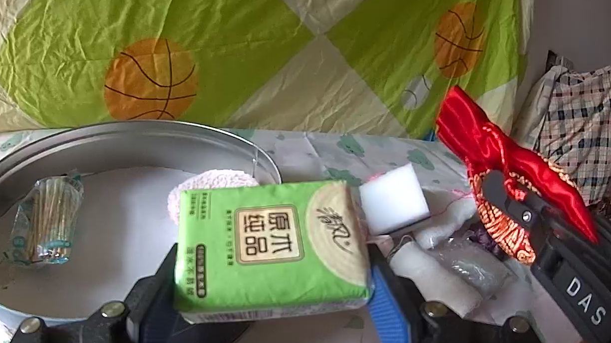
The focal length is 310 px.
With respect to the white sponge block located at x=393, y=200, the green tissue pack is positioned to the left in the frame.
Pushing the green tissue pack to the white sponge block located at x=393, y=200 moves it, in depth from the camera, farther
